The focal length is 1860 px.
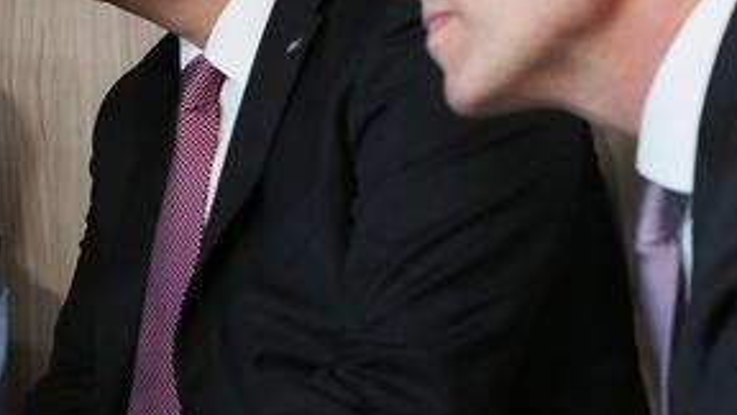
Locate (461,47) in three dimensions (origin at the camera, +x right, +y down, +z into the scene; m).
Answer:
(0.06, -0.10, 1.22)

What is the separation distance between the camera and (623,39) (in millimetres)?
1164

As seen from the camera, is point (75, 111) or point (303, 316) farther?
point (75, 111)

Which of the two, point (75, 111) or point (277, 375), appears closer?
point (277, 375)

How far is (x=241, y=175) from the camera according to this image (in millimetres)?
1619

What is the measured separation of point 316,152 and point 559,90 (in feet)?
1.42

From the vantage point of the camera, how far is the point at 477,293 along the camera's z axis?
4.73 feet

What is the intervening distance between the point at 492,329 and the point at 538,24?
1.12 feet

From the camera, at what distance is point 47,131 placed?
2.45 m

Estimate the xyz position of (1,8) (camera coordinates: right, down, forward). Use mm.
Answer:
(-478, -258, 2421)

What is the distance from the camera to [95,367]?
186 cm

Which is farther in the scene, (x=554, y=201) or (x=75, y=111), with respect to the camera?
(x=75, y=111)

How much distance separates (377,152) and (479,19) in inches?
13.1

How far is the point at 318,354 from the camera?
1559mm

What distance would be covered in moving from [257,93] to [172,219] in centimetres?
21

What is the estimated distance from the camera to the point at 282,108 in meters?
1.62

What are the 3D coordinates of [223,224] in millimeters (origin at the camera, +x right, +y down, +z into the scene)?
(-125, 14, 1612)

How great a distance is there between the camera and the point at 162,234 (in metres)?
1.81

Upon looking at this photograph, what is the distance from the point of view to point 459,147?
4.85ft

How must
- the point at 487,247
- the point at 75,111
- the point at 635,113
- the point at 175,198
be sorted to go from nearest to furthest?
the point at 635,113 < the point at 487,247 < the point at 175,198 < the point at 75,111

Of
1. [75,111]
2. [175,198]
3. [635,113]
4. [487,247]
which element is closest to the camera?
[635,113]

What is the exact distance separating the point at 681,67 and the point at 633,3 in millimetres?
58

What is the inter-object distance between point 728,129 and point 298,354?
2.02 ft
